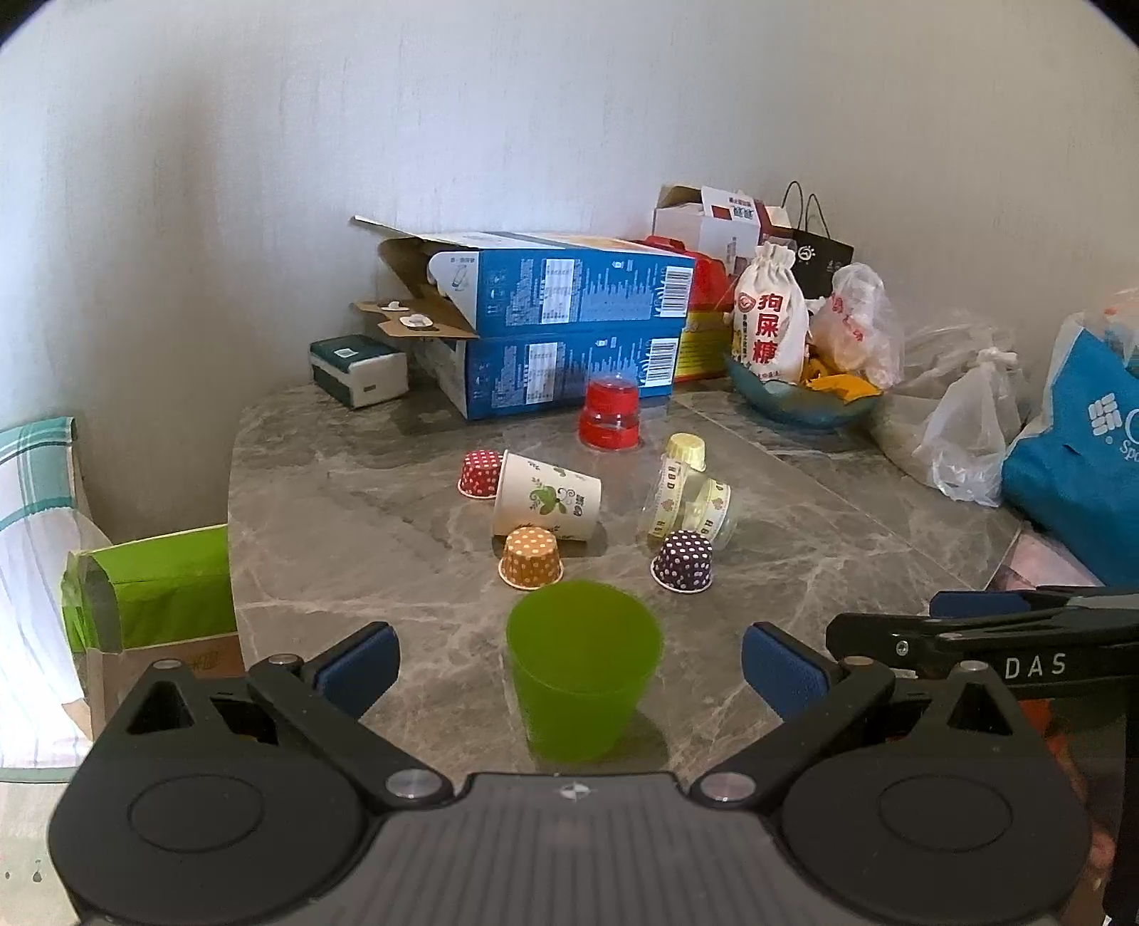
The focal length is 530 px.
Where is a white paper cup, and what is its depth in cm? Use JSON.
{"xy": [547, 496], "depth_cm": 38.9}
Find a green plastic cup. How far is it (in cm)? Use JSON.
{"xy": [583, 644], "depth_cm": 25.9}
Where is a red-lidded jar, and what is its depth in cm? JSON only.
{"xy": [606, 422], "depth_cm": 54.9}
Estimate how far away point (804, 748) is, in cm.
6.5
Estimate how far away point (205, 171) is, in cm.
45.8
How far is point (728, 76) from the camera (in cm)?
74.3
